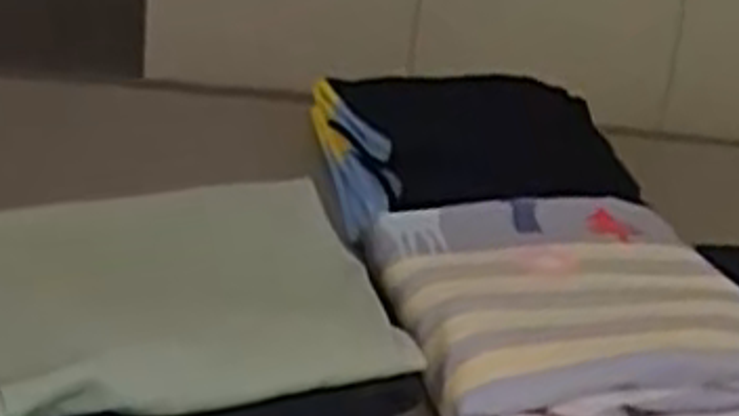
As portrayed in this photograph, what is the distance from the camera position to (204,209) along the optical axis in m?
0.905

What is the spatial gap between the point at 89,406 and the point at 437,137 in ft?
1.552

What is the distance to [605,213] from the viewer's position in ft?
3.338

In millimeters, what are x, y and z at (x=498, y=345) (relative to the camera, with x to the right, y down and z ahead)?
(82, 87, 804)

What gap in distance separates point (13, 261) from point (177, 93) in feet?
1.569

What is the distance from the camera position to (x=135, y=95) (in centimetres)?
131.0

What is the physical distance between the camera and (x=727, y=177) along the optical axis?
1399 mm

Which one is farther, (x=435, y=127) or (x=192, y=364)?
(x=435, y=127)

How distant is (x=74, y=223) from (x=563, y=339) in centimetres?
33.2

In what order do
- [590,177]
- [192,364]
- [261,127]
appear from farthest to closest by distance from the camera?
1. [261,127]
2. [590,177]
3. [192,364]

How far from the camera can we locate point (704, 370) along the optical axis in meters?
0.782

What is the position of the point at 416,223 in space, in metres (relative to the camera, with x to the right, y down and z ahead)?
(0.037, 0.012, 0.976)

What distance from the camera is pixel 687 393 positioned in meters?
0.779

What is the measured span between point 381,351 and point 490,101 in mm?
411

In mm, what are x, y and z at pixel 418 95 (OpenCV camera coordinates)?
(45, -103, 1162)

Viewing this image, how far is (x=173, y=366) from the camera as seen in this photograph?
2.392 ft

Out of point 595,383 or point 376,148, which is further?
point 376,148

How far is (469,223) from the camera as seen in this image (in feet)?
3.252

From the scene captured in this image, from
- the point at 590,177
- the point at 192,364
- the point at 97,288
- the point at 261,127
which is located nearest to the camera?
the point at 192,364

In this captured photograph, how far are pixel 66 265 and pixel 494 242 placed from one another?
32.1 cm

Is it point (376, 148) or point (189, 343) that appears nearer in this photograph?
point (189, 343)

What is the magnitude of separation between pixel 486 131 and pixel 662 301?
27.7 cm

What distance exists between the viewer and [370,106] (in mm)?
1169
